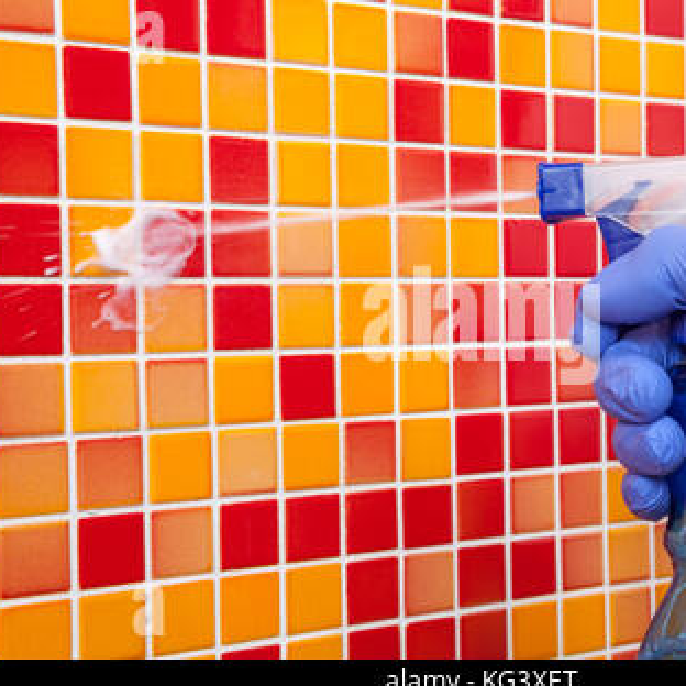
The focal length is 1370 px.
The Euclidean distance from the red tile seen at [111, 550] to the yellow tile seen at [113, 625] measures 2.5 centimeters.
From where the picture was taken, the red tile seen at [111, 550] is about 46.2 centimeters away.
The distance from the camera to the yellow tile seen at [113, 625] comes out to 46.3 centimeters.
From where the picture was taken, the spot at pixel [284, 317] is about 48.3 centimeters away.
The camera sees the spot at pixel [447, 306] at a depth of 50.8 centimeters.
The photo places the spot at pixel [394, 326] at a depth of 50.1 centimeters.
